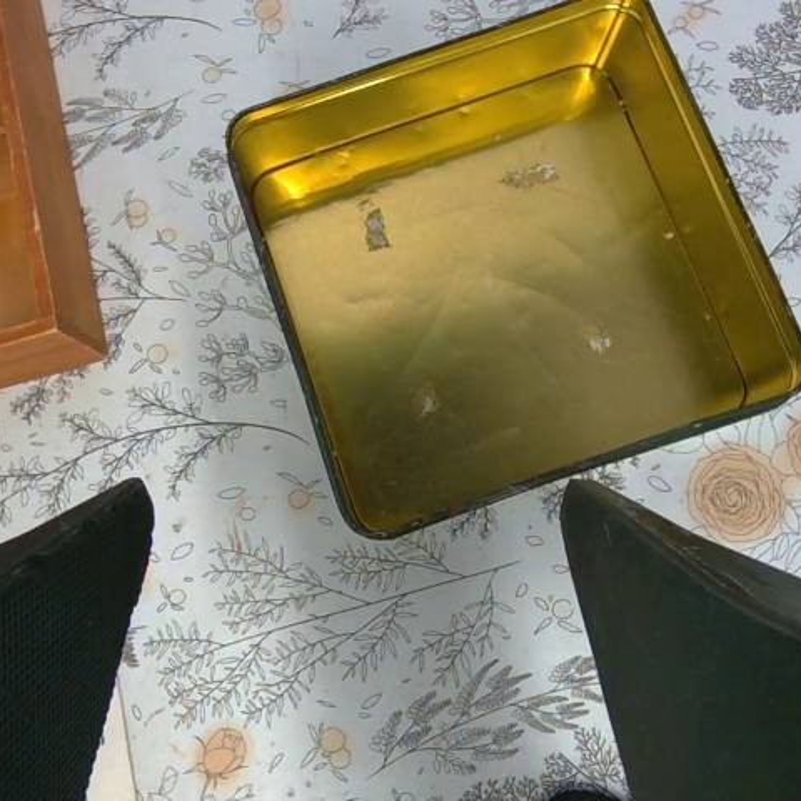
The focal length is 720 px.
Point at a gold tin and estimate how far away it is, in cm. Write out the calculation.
Location: (539, 324)
Opposite edges: (287, 334), (730, 184)
Apparent span = sqrt((730 - 287)^2 + (334 - 184)^2) = 468 px
True span: about 18.0 cm
Distance = focal length * true span / apparent span = 720 * 18.0 / 468 = 27.7 cm
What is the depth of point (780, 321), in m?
0.251
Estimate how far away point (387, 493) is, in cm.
29.6
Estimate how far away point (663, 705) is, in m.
0.101
